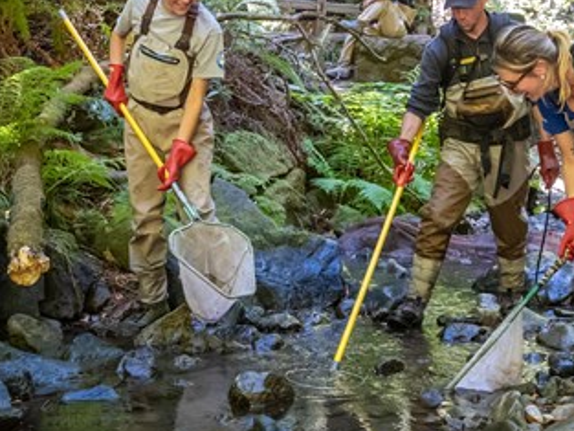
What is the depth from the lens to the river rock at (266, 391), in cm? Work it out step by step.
Opposite edges: (228, 394), (295, 394)
True size parallel to the image plane ≈ 34.0 cm
Size in the image = 295 - 228 = 67 px
Focal length ≈ 1070 px
Distance = focal length × true size / size in the image = 1070 × 34.0 / 67 = 543.0 cm
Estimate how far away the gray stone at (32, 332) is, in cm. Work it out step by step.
Opposite edges: (5, 327), (64, 342)
True size parallel to the image plane ≈ 37.5 cm
Size in the image = √((64 - 5)² + (342 - 327)²) = 61 px
Distance = focal length × true size / size in the image = 1070 × 37.5 / 61 = 657.8 cm
